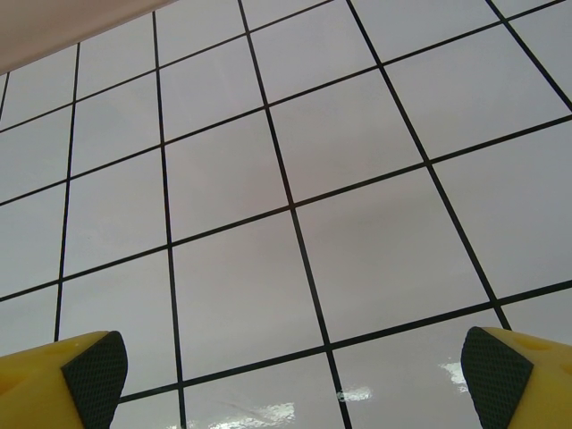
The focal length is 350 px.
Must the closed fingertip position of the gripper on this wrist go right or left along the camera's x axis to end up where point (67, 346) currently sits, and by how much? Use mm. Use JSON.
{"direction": "left", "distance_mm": 52}

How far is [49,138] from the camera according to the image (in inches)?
14.25

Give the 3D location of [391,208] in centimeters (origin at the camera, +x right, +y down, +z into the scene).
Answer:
(7.2, -0.7, 23.9)

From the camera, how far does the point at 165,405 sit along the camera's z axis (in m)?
0.225

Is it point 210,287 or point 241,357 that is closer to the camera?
point 241,357

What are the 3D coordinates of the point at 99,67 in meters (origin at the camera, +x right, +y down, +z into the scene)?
(-0.206, -0.167, 0.388)

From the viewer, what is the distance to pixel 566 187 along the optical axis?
21.6cm

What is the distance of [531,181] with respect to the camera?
0.730 ft

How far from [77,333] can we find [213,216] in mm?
134

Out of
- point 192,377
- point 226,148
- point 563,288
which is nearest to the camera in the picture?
point 563,288

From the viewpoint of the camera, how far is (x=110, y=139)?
0.337m

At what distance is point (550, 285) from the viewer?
197 mm

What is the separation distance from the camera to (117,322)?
10.14 inches

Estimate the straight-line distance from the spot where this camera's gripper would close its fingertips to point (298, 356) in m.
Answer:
0.134

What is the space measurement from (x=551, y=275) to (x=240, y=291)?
18.8 centimetres

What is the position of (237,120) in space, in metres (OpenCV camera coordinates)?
(-0.042, -0.085, 0.306)

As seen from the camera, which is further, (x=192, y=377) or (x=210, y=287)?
(x=210, y=287)

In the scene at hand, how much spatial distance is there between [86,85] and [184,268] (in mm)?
261

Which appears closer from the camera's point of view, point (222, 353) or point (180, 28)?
point (222, 353)

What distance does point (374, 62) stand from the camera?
0.293 m

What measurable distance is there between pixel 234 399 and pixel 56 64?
42.5cm

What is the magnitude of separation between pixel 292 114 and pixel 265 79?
52 millimetres

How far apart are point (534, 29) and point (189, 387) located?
360 mm

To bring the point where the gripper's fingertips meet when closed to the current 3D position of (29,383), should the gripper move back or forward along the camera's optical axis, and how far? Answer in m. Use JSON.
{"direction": "back", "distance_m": 0.027}

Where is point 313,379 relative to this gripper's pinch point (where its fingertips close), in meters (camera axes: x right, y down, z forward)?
(0.014, 0.062, 0.116)

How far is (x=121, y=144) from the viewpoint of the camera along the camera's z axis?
33.1 centimetres

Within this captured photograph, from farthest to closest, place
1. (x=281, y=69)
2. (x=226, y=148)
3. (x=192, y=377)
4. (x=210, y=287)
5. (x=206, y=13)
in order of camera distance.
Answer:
(x=206, y=13) > (x=281, y=69) > (x=226, y=148) > (x=210, y=287) > (x=192, y=377)
